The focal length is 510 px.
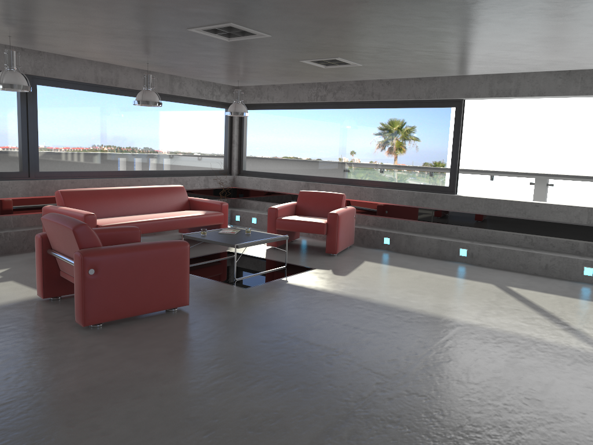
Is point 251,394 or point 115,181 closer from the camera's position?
point 251,394

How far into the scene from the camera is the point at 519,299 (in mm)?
5808

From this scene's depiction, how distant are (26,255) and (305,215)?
4.17 m

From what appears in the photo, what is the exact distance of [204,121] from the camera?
401 inches

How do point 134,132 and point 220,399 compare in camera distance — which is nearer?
point 220,399

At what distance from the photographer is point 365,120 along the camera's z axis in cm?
912

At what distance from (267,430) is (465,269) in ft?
16.6

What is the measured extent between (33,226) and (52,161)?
1.04 meters

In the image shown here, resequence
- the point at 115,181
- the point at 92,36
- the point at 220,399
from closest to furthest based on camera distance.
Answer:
the point at 220,399 < the point at 92,36 < the point at 115,181

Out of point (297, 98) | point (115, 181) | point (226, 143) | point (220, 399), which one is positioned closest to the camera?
point (220, 399)

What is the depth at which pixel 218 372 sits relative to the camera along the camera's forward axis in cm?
361

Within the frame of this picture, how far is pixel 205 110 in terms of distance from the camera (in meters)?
10.2

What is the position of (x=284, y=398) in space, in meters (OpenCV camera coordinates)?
(-0.08, 1.12, 3.28)

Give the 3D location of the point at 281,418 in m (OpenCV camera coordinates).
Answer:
(-0.09, 1.16, 3.04)

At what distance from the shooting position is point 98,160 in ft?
27.6

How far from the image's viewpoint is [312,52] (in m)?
5.67

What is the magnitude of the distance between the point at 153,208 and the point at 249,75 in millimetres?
2573

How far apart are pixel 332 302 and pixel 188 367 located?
2067mm

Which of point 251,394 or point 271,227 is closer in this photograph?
point 251,394

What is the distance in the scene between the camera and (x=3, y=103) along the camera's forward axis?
281 inches

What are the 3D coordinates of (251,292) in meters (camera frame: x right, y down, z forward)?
(-0.49, 0.77, 5.62)

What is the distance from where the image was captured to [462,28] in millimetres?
4308

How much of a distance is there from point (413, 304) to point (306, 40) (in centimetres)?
292
